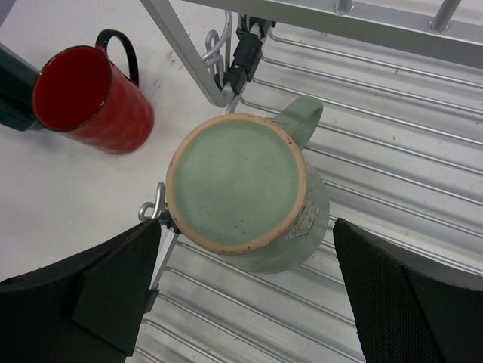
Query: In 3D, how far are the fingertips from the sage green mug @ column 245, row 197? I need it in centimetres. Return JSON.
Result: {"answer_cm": 1.4}
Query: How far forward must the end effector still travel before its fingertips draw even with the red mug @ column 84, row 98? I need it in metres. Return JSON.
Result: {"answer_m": 0.195}
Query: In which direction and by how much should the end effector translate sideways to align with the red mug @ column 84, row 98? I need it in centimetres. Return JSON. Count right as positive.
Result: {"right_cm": -17.6}
